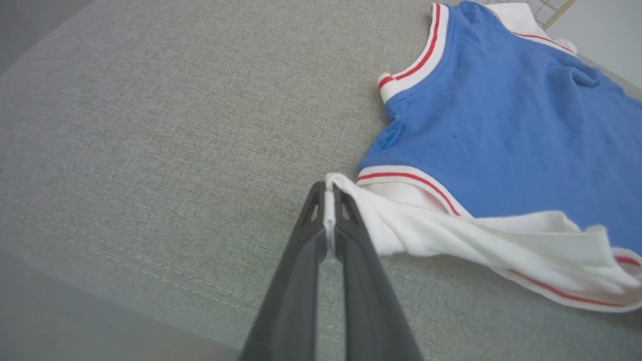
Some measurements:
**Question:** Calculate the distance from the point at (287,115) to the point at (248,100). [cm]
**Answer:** 3.0 cm

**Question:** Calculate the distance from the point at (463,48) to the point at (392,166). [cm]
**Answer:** 16.0 cm

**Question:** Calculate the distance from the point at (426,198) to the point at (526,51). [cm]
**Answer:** 22.2 cm

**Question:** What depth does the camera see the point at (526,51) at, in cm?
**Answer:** 24.7 cm

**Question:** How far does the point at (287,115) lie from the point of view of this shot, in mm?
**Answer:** 176 mm

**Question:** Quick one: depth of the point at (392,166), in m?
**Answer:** 0.163 m

